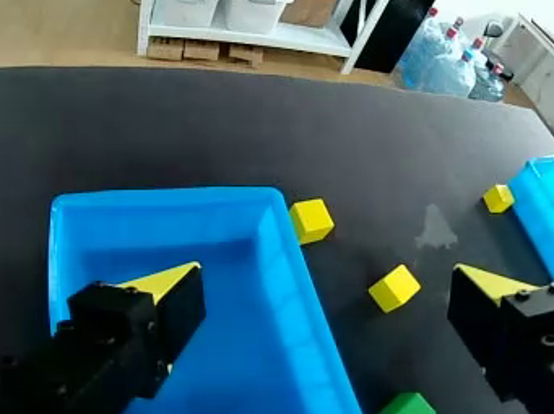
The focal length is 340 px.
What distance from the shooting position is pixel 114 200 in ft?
0.712

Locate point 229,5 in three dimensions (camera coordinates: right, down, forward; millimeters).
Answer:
(-236, -873, 1315)

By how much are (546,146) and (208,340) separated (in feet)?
2.698

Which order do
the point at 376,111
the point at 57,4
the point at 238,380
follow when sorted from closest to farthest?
the point at 238,380
the point at 376,111
the point at 57,4

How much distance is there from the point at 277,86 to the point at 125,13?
65.26 inches

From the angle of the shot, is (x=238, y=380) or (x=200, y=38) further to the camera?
(x=200, y=38)

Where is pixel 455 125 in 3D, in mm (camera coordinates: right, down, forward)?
(306, -133, 518)

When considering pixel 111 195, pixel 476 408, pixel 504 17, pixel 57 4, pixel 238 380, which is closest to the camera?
pixel 111 195

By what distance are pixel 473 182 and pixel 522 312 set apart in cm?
45.9

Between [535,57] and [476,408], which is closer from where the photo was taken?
[476,408]

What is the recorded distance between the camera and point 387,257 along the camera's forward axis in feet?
1.108

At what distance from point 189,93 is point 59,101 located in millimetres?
157

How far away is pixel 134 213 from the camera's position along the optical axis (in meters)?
0.229

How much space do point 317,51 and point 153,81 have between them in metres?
1.427

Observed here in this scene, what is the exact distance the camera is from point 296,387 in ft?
0.805

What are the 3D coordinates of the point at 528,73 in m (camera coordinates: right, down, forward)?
(2.411, -1.200, 2.445)

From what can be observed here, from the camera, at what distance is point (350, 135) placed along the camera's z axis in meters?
0.419

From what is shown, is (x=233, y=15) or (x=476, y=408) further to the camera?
(x=233, y=15)

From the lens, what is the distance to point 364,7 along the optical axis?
149.3 centimetres

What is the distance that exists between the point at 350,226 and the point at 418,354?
0.149 metres

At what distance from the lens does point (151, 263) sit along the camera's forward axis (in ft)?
0.881

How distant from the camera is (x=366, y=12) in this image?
1519 millimetres

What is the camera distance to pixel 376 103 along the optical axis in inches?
18.68
